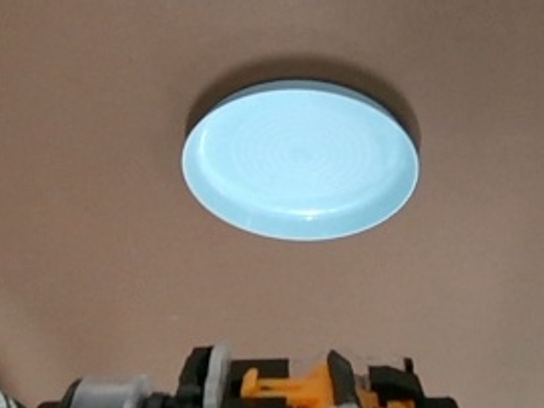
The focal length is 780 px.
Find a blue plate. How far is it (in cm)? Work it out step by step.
Pixel: (296, 159)
Endpoints: (183, 160), (418, 160)
Size in pixels = 418 - 183 = 235 px
True size ≈ 18.7 cm
Depth = focal length · true size / size in pixels = 780 · 18.7 / 235 = 62.1 cm
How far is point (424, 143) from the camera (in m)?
0.615
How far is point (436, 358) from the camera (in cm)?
89.8
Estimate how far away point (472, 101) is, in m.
0.578
